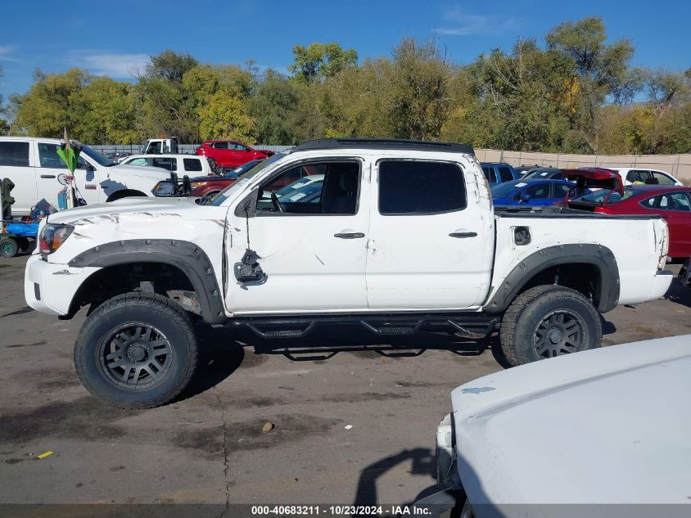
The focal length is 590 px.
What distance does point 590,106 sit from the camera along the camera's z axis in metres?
49.3

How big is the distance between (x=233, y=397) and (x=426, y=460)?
5.93 feet

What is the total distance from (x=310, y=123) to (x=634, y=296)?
4774 centimetres

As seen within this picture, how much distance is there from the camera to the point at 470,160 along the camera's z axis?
16.9ft

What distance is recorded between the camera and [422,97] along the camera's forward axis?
95.7 feet

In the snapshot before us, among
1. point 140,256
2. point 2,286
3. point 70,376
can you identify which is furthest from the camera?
point 2,286

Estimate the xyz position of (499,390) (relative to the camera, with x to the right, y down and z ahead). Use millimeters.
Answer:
(687, 590, 2622)

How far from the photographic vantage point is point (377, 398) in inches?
198

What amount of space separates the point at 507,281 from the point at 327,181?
1868 mm

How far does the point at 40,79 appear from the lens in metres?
58.2

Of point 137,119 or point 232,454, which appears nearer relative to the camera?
point 232,454

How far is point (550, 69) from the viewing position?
42573mm

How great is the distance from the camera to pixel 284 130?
52.2m

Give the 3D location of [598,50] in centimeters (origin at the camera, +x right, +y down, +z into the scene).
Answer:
(2185, -1800, 5048)

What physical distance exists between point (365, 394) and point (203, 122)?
5108 centimetres

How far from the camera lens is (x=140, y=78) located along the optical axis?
54.4 metres

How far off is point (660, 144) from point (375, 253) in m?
46.5

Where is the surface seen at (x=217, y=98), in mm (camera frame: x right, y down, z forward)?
(-11542, -14455, 52711)

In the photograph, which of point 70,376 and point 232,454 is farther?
point 70,376

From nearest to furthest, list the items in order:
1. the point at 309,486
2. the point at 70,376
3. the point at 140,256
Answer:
1. the point at 309,486
2. the point at 140,256
3. the point at 70,376

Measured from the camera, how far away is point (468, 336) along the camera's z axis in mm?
5864

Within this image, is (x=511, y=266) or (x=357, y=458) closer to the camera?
(x=357, y=458)

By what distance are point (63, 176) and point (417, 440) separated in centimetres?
1046
